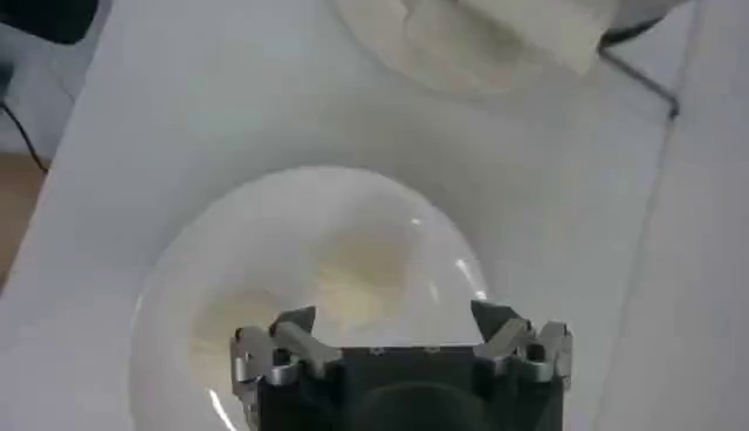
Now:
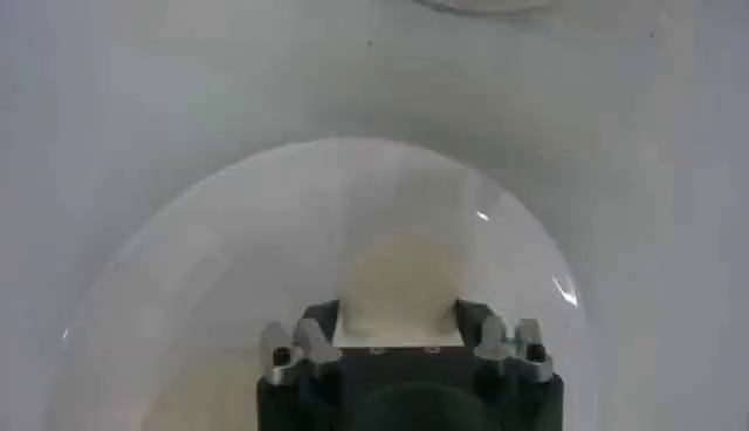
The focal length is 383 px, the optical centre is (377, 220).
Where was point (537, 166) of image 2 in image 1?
[469, 201]
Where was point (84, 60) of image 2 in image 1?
[186, 91]
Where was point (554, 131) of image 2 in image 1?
[483, 180]
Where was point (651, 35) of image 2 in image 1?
[559, 124]
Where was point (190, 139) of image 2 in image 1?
[244, 151]
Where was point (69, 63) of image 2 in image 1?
[177, 92]
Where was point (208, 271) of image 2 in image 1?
[245, 237]
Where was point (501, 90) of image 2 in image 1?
[451, 147]
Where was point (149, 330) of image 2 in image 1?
[202, 269]
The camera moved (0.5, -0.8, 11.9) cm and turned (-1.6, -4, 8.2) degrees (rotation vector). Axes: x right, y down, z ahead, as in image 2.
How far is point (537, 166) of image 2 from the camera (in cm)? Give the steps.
In image 1: (469, 201)
Lens distortion: small
Without the rotation = (469, 201) rotated by (1.6, 4, -8.2) degrees = (493, 175)
Disparity in x = 493 - 537 = -44 px
Pixels from centre = 493 - 377 = 116 px
Depth = (focal length * move right - pixels from centre * move ahead) / disparity = (383 * 0.5 - 116 * 11.9) / (-44) = (191.5 - 1380.4) / (-44) = -1188.9 / (-44) = 27.0 cm
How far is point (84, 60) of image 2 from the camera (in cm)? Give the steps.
In image 1: (186, 91)
Lens distortion: small
Without the rotation = (186, 91) rotated by (1.6, 4, -8.2) degrees = (200, 110)
Disparity in x = 200 - 84 = 116 px
Pixels from centre = 200 - 377 = -177 px
Depth = (focal length * move right - pixels from centre * move ahead) / disparity = (383 * 0.5 - (-177) * 11.9) / 116 = (191.5 - (-2106.3)) / 116 = 2297.8 / 116 = 19.8 cm
